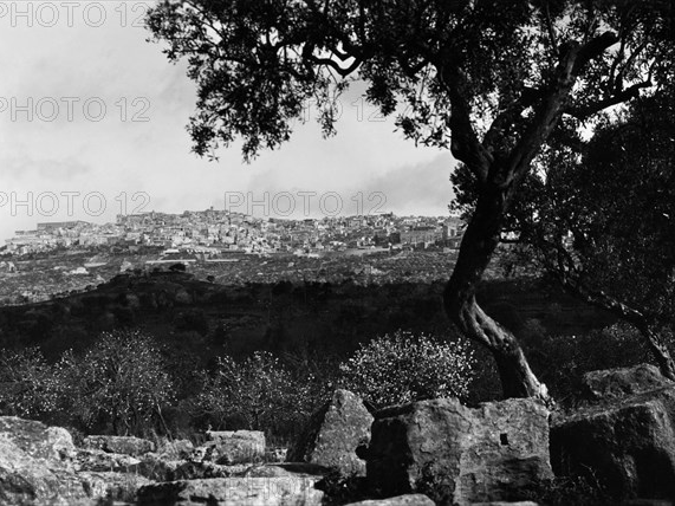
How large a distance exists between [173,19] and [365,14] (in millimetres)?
4902

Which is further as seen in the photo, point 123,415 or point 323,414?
point 123,415

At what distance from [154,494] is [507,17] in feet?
42.2

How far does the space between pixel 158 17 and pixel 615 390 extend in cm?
1319

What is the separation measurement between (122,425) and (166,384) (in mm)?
2342

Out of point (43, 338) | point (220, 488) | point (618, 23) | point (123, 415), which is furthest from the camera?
point (43, 338)

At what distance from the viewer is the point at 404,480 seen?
571 inches

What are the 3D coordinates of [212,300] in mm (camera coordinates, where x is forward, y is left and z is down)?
(78031, 10092, 3857)

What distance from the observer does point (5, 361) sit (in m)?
42.4

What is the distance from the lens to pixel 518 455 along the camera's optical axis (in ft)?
50.3

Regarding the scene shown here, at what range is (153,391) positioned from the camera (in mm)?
35208

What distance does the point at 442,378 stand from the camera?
29.6m

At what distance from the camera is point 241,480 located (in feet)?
44.7

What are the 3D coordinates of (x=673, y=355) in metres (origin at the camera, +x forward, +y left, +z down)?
(35.28, -12.24, 3.73)

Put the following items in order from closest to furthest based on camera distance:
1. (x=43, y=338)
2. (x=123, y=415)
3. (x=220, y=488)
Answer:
(x=220, y=488)
(x=123, y=415)
(x=43, y=338)

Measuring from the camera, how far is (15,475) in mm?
13694

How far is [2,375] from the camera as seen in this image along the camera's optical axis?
42451 millimetres

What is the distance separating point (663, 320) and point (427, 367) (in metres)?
7.11

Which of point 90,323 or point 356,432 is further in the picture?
point 90,323

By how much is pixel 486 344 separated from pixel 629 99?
9.21 m

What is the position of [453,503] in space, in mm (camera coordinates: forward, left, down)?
(14503, -1735, 3745)

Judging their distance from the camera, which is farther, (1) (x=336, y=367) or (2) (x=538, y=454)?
(1) (x=336, y=367)

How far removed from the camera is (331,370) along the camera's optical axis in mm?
36751
